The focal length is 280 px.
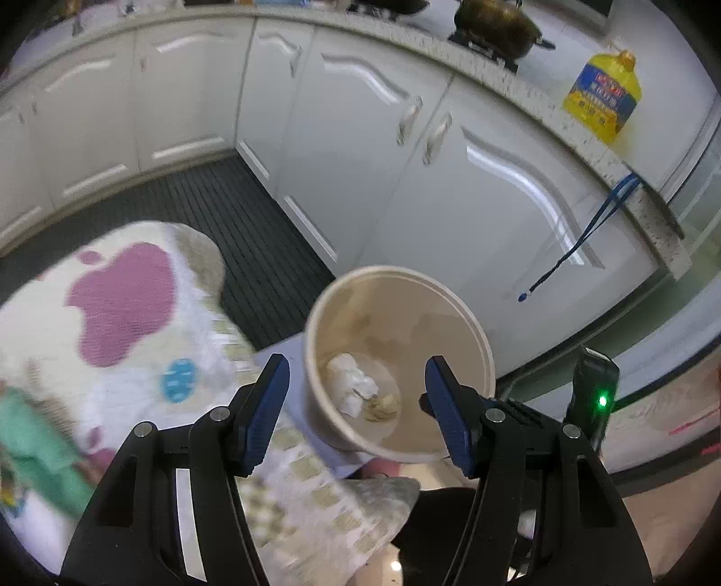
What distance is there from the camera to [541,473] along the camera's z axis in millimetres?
61

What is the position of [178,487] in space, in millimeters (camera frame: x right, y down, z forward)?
(-124, 134, 128)

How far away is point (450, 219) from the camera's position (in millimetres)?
481

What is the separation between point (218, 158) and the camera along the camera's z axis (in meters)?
1.078

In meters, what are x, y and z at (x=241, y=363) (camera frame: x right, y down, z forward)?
(-0.091, 0.053, 0.201)

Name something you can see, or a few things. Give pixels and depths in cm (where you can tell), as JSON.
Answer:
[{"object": "cream round bin", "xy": [469, 316], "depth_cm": 39.7}, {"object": "white crumpled tissue", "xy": [349, 381], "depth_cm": 51.3}, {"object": "small beige paper wad", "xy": [383, 406], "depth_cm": 50.9}, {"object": "yellow oil bottle", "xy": [602, 97]}]

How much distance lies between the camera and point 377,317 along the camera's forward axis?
45.6 centimetres

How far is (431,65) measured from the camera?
1.158 feet

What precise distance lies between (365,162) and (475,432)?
0.609 metres

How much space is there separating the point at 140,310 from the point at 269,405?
183mm

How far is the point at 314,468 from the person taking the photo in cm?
17.3

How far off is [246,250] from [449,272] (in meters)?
0.661

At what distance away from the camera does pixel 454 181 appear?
439 mm

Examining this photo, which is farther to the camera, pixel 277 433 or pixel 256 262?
pixel 256 262

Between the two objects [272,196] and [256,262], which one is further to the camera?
[272,196]

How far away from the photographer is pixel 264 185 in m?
0.973

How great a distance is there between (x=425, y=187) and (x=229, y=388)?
0.470 m

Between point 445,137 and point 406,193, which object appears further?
point 406,193
